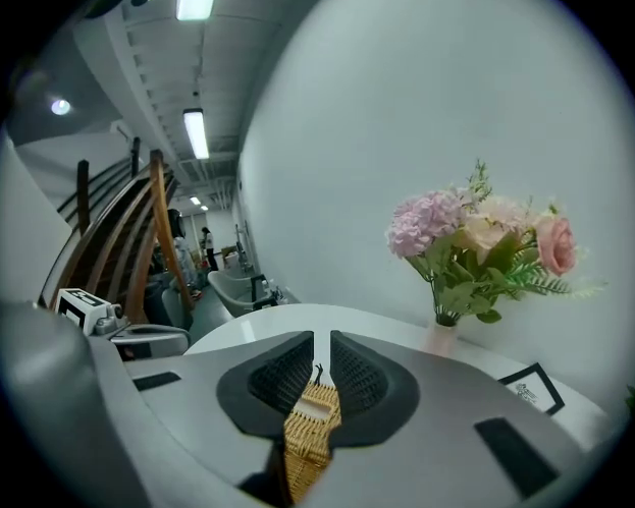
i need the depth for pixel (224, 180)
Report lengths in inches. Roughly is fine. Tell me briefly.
The camera sees pixel (224, 180) at a depth of 136 inches.
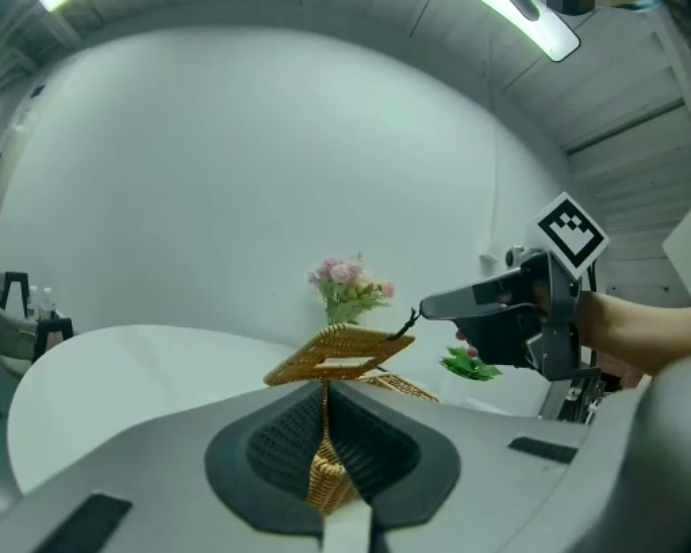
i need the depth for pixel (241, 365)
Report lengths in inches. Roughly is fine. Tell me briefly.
The camera sees pixel (241, 365) at a depth of 16 inches.
